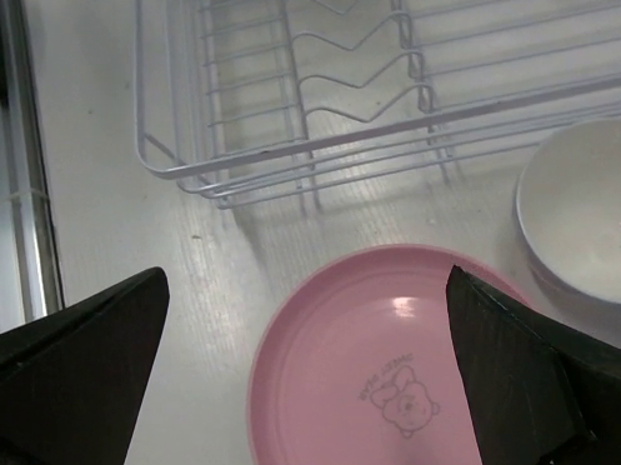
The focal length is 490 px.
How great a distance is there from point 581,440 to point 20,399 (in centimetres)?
8.8

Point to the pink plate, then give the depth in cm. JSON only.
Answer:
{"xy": [387, 399], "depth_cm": 31.8}

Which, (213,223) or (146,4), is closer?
(213,223)

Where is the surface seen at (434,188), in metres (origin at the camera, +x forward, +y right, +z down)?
(0.365, 0.093, -0.033)

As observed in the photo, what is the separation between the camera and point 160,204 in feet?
1.288

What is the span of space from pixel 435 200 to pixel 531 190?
0.076 metres

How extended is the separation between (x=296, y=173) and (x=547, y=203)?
0.182m

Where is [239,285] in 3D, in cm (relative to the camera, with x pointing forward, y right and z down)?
(36.1, -5.2, 3.9)

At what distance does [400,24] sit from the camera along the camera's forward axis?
417 mm

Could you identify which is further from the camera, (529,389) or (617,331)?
(617,331)

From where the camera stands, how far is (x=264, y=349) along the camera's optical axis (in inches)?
12.64

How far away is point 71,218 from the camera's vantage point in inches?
15.76

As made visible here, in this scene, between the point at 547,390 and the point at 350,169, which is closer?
the point at 547,390

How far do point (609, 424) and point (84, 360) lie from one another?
0.094 meters

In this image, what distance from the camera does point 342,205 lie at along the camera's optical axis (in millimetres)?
371

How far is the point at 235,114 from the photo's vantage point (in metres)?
0.411

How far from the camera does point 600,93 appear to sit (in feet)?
1.217

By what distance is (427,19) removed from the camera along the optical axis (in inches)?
16.39
